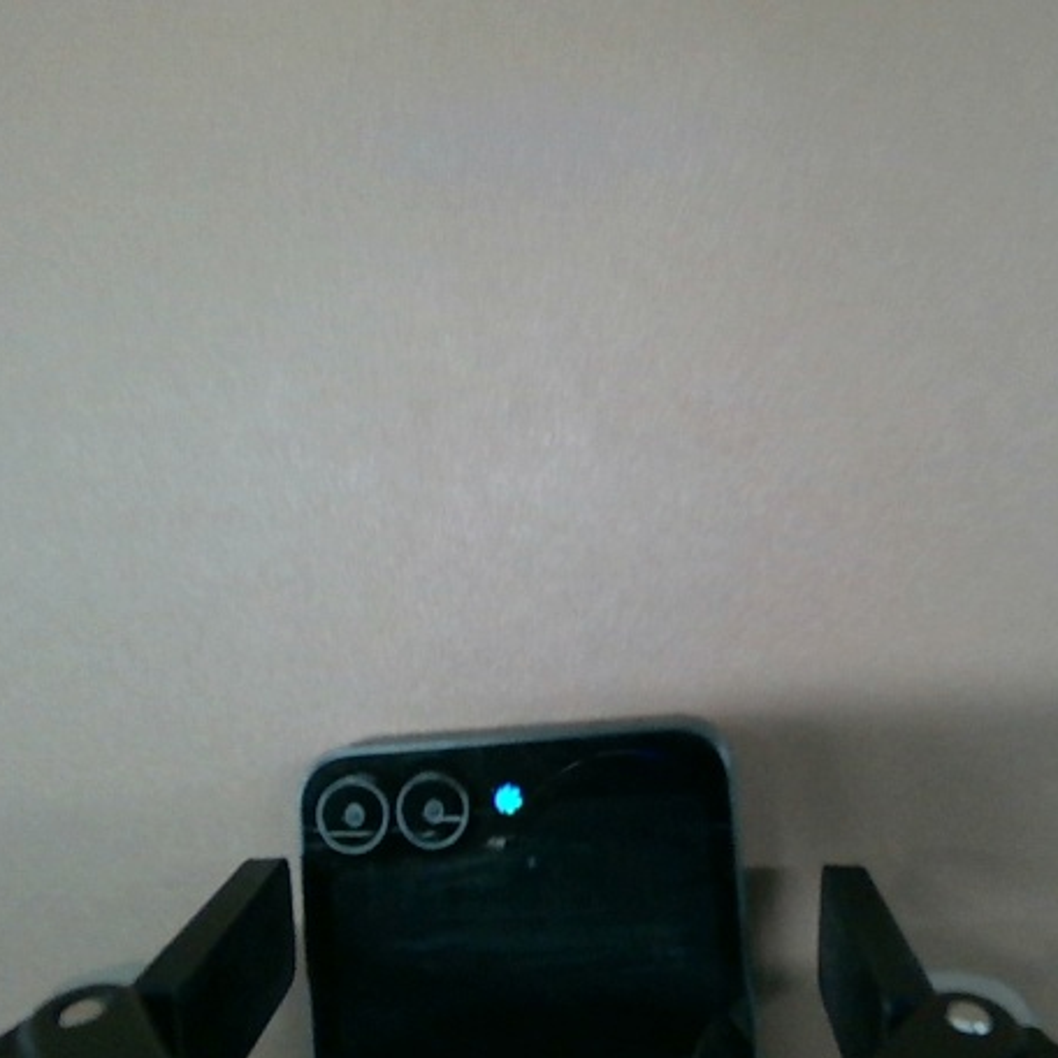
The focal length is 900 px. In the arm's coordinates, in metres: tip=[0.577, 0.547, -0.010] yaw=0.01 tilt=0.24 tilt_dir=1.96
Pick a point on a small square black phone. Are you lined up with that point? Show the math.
Small square black phone: at (527, 931)
Where the gripper would land: (564, 887)
Gap right in the image ≈ -0.002 m
Gap up in the image ≈ -0.001 m
Image right, in the arm's axes = (cos(yaw), sin(yaw)) = (cos(0.01), sin(0.01)) = (1.000, 0.010)
Image up, in the arm's axes = (-sin(yaw), cos(yaw)) = (-0.010, 1.000)
Move = gap right × image right + gap up × image up = -0.002 × (1.000, 0.010) + (-0.001) × (-0.010, 1.000) = (-0.002, -0.001) m
Target = tip + move = (0.577, 0.547) + (-0.002, -0.001) = (0.575, 0.546) m
Distance to move = √((-0.002)² + (-0.001)²) = 0.002 m
Lined up (within 0.02 m)? 0.002 < 0.02, so yes
